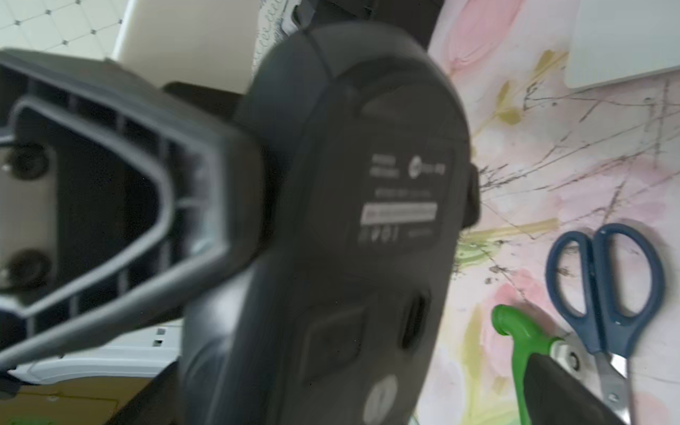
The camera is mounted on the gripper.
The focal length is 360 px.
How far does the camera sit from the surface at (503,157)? From the look of it, the surface at (503,157) is 32 cm from the camera.
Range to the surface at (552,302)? From the lens, the surface at (552,302) is about 24 cm away.
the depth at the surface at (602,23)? Relative to the camera, the surface at (602,23) sits at a depth of 24 cm.
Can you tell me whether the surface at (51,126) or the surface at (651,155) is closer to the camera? In this photo, of the surface at (51,126) and the surface at (651,155), the one closer to the camera is the surface at (51,126).
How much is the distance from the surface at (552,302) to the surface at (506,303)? The actual distance between the surface at (552,302) and the surface at (506,303) is close to 4 cm.
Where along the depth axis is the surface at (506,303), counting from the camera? Looking through the camera, the surface at (506,303) is about 28 cm away.
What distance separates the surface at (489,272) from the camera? In camera coordinates, the surface at (489,272) has a depth of 30 cm.
